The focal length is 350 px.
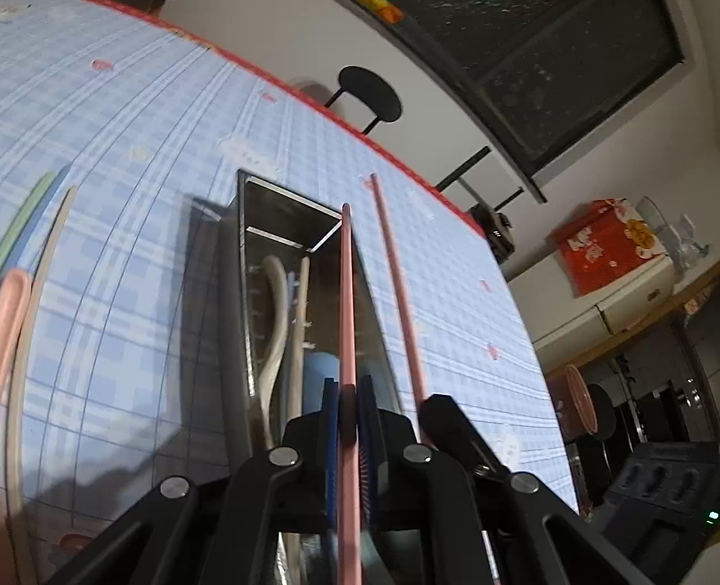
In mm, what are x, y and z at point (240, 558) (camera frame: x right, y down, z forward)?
(-20, 45, 43)

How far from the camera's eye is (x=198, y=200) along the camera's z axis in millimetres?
218

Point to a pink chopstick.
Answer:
(347, 303)

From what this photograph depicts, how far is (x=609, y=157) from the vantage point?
1.414m

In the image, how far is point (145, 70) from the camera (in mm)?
248

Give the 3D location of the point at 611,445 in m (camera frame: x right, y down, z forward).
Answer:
(2.472, 1.449, 2.455)

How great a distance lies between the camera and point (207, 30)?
2.714ft

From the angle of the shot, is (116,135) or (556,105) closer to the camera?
(116,135)

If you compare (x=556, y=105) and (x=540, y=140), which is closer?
(x=556, y=105)

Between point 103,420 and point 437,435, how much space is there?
144mm

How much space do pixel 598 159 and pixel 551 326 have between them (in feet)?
3.115

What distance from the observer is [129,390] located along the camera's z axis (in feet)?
0.413

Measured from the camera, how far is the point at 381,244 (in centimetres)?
37.0

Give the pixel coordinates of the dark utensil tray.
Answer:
(254, 303)

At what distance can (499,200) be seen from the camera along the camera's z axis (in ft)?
5.360

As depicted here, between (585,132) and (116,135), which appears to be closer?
(116,135)

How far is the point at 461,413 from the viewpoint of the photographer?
0.140m

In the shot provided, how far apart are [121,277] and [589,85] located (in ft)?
6.450

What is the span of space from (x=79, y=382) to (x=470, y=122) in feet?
4.975
